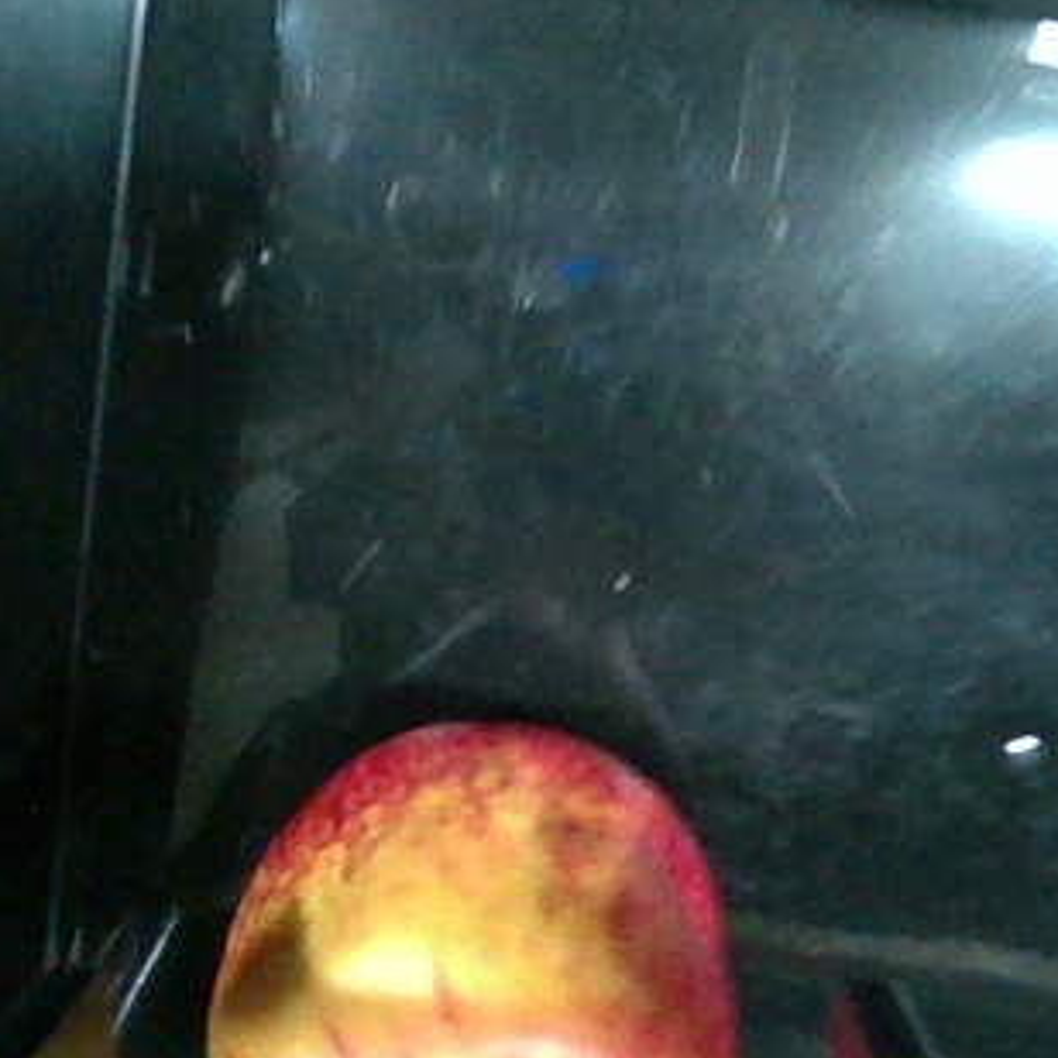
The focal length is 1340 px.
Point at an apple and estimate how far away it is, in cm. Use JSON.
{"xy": [479, 1045], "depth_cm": 14.4}
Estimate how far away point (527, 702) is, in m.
0.21
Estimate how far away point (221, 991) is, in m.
0.16
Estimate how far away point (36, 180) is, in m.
0.16
